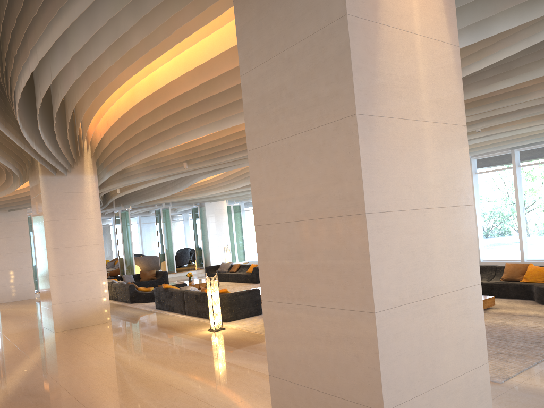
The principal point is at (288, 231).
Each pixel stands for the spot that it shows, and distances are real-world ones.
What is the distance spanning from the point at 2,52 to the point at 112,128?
4.03 m

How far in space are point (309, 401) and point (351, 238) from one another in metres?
1.34

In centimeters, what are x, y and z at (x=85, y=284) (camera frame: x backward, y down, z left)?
(-1097, 124, 472)

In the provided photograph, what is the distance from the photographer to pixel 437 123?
11.4ft

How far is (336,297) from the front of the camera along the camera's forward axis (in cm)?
322

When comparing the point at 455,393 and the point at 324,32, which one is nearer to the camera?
the point at 324,32

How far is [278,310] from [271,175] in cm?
107

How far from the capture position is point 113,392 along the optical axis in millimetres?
5854

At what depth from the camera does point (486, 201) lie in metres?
14.8

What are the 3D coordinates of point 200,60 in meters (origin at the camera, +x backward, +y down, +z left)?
(-5.74, -2.08, 1.07)

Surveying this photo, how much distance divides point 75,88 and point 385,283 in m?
5.21

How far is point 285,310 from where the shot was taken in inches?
145

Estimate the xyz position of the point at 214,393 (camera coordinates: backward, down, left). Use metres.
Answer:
(-5.48, 1.89, 0.85)

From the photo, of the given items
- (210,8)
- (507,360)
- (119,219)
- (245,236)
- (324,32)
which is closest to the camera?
(324,32)

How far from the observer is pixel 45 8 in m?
3.67

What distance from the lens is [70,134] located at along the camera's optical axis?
946 cm

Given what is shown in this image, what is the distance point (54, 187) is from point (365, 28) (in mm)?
9596

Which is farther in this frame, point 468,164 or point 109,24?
point 109,24

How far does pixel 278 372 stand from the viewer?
382cm

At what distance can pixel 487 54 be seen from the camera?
5405 mm

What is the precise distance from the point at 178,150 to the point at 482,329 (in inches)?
342

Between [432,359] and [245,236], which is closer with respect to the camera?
[432,359]

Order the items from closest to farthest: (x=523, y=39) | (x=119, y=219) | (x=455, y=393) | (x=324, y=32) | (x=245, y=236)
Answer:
(x=324, y=32) → (x=455, y=393) → (x=523, y=39) → (x=119, y=219) → (x=245, y=236)
